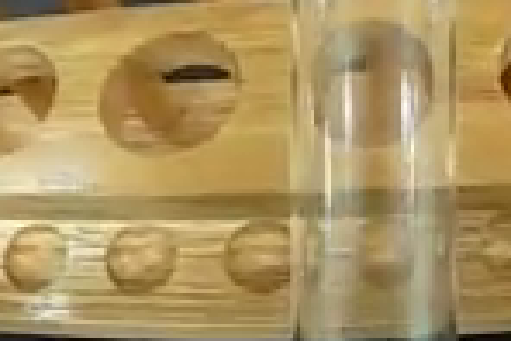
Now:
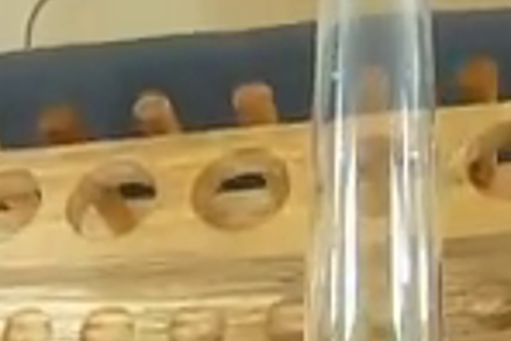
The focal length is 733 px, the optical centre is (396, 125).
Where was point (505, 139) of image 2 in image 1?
out of view
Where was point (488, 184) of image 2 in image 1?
out of view
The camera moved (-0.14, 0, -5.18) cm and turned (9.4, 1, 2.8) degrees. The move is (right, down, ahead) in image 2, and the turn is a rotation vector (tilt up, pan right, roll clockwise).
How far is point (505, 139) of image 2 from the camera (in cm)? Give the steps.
Match in image 1: out of view, so can't triangulate
Depth by eye ≈ 16.2 cm
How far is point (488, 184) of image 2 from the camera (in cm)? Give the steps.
Match in image 1: out of view, so can't triangulate
Depth by eye ≈ 16.1 cm
